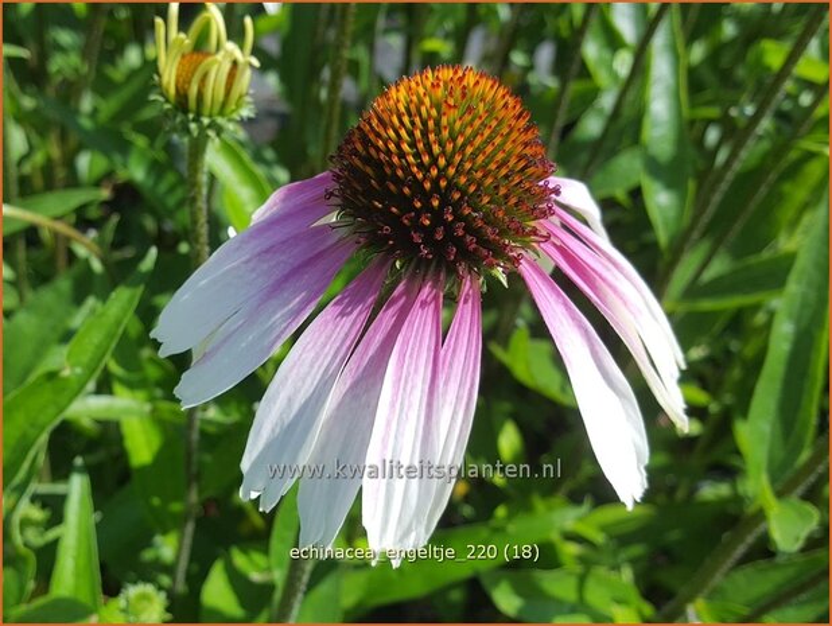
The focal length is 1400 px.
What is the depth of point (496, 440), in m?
0.347
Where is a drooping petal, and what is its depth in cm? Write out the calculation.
Position in the image: (405, 427)
Edge pixels: (395, 564), (430, 279)
Size in pixels = √((430 - 395)² + (564 - 279)²) = 287 px
Real size ≈ 4.2 cm
Distance from the camera = focal length · real size / size in pixels = 1400 · 4.2 / 287 = 20.5 cm
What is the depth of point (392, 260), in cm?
22.7
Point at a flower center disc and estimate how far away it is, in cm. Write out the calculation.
Position in the image: (444, 171)
Edge pixels: (339, 147), (547, 198)
Size in pixels = √((547 - 339)² + (198 - 147)²) = 214 px
Real size ≈ 3.5 cm
Distance from the camera = focal length · real size / size in pixels = 1400 · 3.5 / 214 = 22.9 cm
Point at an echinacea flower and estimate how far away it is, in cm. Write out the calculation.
Position in the image: (388, 329)
Edge pixels: (186, 405), (594, 203)
Size in pixels = √((594 - 186)² + (405 - 203)²) = 455 px
Real size ≈ 7.3 cm
Distance from the camera = focal length · real size / size in pixels = 1400 · 7.3 / 455 = 22.5 cm
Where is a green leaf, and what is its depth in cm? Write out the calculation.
Position in the image: (792, 366)
Edge pixels: (762, 493), (824, 199)
Size in pixels = √((824 - 762)² + (493 - 199)²) = 300 px
Real size ≈ 6.6 cm
Distance from the camera = focal length · real size / size in pixels = 1400 · 6.6 / 300 = 30.8 cm
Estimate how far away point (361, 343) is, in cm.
22.0
